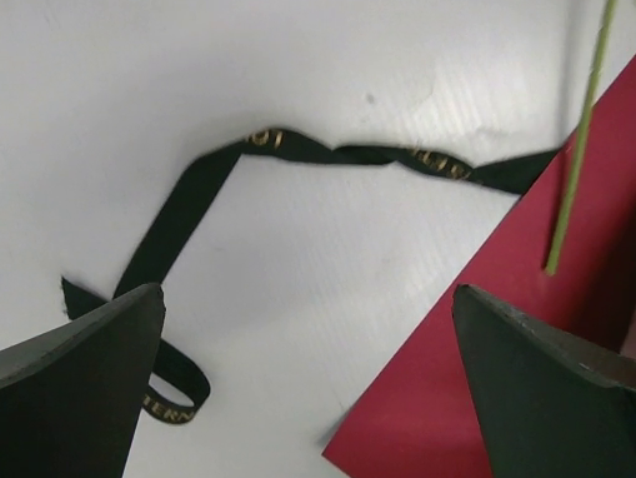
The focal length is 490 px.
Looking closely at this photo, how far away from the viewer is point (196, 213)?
11.91 inches

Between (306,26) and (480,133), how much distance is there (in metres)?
0.12

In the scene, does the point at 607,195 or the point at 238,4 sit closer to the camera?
the point at 238,4

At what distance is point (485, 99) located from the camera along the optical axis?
287 mm

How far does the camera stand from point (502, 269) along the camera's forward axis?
0.31m

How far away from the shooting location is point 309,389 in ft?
1.08

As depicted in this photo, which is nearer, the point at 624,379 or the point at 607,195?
the point at 624,379

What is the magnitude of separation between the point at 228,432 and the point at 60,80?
0.821ft

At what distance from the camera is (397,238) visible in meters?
0.31

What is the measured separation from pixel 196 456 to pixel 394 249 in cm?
20.1

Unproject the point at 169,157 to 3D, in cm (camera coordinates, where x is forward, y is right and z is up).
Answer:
(29.6, -9.0, 5.0)

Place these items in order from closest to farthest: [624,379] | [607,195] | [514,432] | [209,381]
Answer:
[624,379], [514,432], [607,195], [209,381]

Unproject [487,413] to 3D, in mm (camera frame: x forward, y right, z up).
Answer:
(120, 41, -43)

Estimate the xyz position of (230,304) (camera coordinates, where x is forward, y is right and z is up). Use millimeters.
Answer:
(317, -57, -42)

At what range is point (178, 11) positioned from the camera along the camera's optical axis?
277 mm

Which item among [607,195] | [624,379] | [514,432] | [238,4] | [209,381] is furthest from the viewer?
[209,381]

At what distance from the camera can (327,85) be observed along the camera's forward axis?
0.938 feet

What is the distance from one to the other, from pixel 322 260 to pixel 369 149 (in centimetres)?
7.4

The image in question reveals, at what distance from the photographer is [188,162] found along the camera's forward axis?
296mm

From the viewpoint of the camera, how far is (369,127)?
11.45 inches

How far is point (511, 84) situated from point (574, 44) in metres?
0.04

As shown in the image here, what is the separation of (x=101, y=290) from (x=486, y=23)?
0.937 ft
